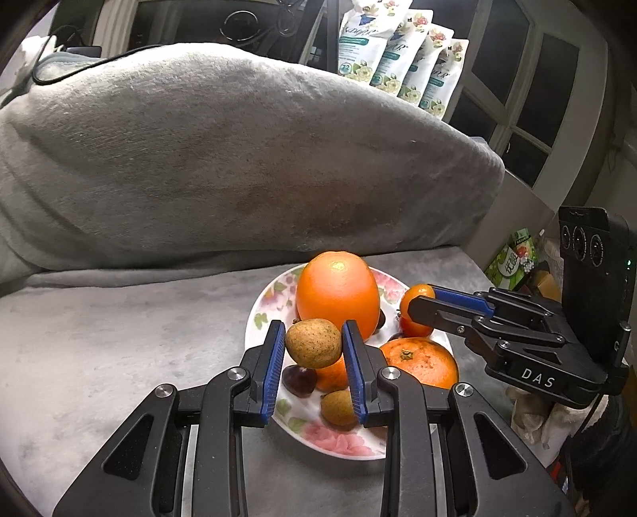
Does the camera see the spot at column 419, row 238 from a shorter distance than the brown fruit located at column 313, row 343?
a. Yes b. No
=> b
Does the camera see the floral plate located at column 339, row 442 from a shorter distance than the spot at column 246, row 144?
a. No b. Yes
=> b
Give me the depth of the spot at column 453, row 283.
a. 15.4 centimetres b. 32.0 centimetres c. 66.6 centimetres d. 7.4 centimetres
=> b
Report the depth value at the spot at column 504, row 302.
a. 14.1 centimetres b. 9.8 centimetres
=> a
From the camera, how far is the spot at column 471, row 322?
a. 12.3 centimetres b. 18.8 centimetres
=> a
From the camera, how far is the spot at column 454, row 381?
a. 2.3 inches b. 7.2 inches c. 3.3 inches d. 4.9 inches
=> d
